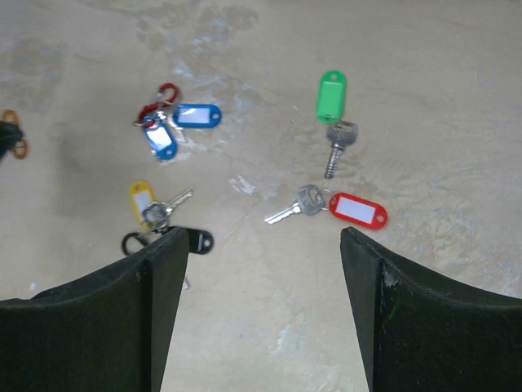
Would the right arm have the shorter reach to the yellow-tagged key at (140, 191), if arms stood at the photo's left and right edges?
=> no
If the robot grabbed at the view's centre and missed the yellow-tagged key at (140, 191), which way should the next attempt move, right or left?
=> left
If a horizontal line swept up the image from its bottom edge, which would it touch first, the green-tagged key at (332, 85) or the silver key at (308, 202)?
=> the silver key
